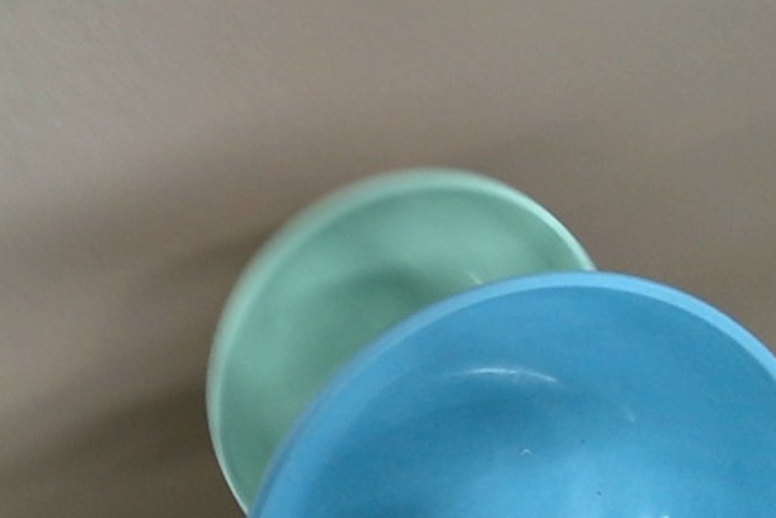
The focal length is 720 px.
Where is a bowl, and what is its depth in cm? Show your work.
Position in the image: (397, 242)
Edge pixels: (206, 408), (515, 191)
Size in the image = √((515 - 206)² + (408 - 191)²) = 378 px
Actual size ≈ 12.0 cm
Depth = focal length × actual size / size in the image = 720 × 12.0 / 378 = 22.9 cm
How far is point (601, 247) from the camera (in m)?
0.290
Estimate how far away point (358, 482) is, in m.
0.165
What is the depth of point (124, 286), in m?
0.250
